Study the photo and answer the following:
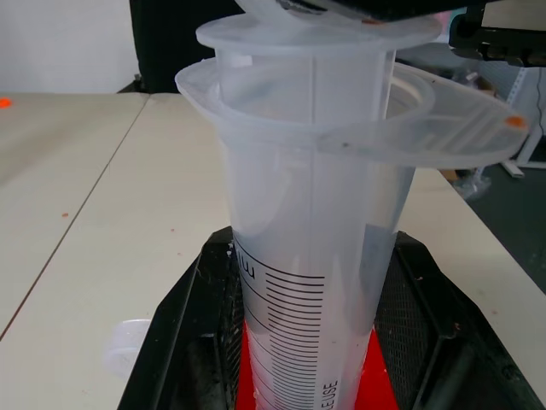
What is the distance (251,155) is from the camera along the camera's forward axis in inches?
2.39

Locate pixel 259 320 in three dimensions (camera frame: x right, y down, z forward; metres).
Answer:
(-0.003, 0.027, 0.079)

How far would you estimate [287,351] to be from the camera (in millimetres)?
80

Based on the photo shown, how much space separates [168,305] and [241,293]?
20 millimetres

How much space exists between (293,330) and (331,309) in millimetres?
10

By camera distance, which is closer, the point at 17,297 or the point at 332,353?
the point at 332,353

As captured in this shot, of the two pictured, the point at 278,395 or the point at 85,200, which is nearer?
the point at 278,395

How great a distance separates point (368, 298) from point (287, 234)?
0.087ft

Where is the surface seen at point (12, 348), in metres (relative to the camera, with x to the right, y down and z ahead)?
(-0.166, 0.090, 0.212)

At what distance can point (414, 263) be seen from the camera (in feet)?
0.232

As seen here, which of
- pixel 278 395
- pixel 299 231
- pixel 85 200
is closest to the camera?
pixel 299 231

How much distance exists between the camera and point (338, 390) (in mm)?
90

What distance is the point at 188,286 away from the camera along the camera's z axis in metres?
0.067

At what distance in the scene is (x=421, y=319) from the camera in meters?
0.062

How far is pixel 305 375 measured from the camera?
8.3 centimetres

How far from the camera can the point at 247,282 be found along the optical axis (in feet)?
0.247

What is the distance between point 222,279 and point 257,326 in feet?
0.071

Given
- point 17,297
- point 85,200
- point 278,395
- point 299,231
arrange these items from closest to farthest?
point 299,231 < point 278,395 < point 17,297 < point 85,200

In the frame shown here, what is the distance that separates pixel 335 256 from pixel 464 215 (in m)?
0.334

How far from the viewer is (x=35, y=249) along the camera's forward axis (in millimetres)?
283

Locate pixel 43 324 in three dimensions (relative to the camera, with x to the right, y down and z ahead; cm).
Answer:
(-15.6, 8.0, 22.7)

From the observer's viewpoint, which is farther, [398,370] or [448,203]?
[448,203]
